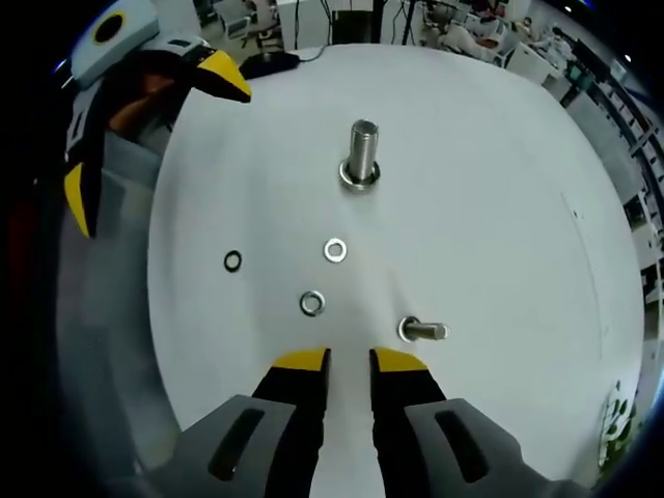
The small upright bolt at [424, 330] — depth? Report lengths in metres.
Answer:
0.12 m
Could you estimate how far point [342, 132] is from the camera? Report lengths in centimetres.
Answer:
21 cm
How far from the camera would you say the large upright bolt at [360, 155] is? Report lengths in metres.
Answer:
0.15 m
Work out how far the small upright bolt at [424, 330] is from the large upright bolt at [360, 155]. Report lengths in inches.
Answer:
5 in
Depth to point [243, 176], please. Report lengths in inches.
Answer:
8 in
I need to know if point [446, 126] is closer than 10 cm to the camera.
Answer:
no
